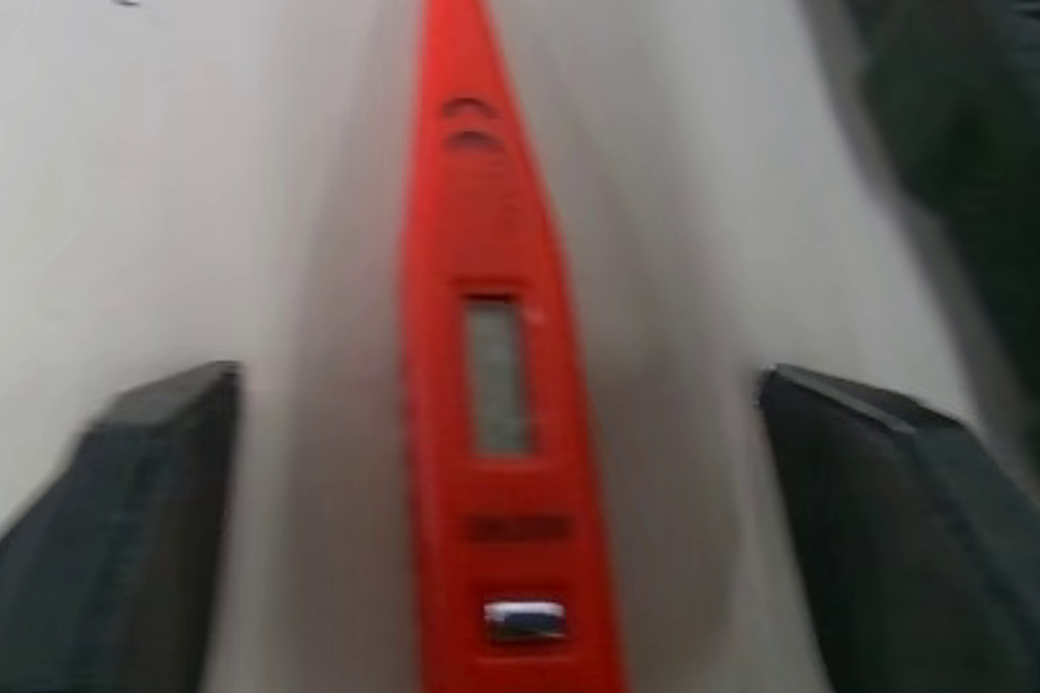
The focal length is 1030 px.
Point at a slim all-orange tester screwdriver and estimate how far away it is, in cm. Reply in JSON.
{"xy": [492, 503], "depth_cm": 8.7}
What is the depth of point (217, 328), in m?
0.105
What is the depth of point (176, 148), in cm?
11.3
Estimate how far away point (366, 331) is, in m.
0.105
